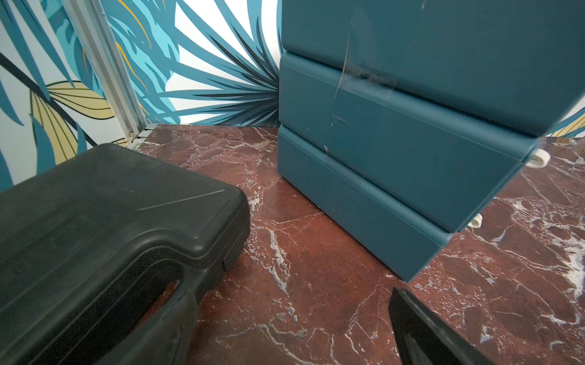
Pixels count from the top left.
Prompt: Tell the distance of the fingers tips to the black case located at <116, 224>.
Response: 0.142 m

